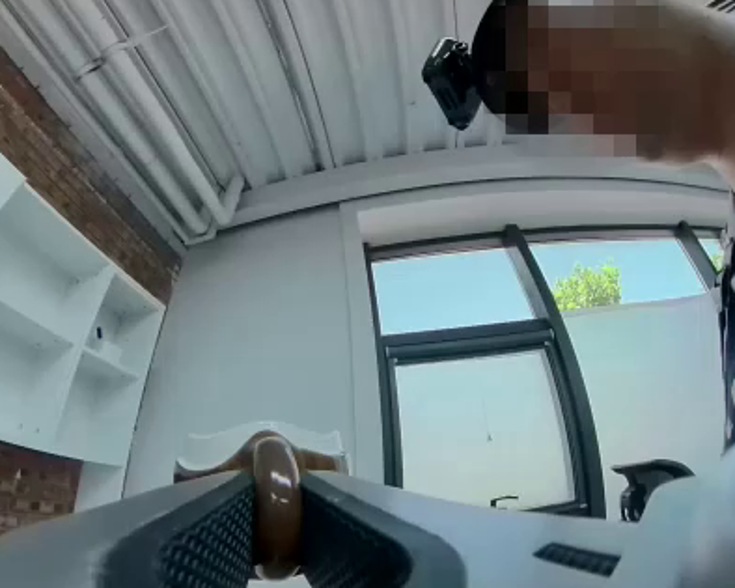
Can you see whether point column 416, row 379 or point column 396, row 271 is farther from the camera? point column 396, row 271
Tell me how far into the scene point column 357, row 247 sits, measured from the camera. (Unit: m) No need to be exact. 1.5 m
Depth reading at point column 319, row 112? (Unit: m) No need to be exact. 1.4 m
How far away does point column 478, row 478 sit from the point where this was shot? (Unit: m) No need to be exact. 1.1 m
